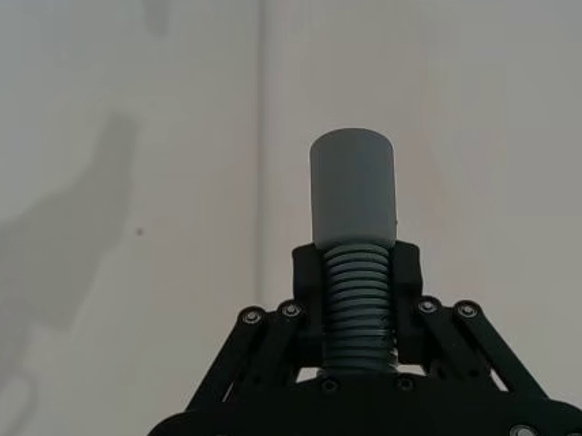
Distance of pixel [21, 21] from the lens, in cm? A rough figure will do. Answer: 33
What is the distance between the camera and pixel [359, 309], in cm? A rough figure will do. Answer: 16
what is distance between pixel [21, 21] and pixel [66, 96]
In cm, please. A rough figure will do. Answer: 5
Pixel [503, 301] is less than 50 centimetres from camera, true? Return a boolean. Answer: true
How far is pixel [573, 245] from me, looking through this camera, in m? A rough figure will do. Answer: 0.41
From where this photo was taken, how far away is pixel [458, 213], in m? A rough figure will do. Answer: 0.45
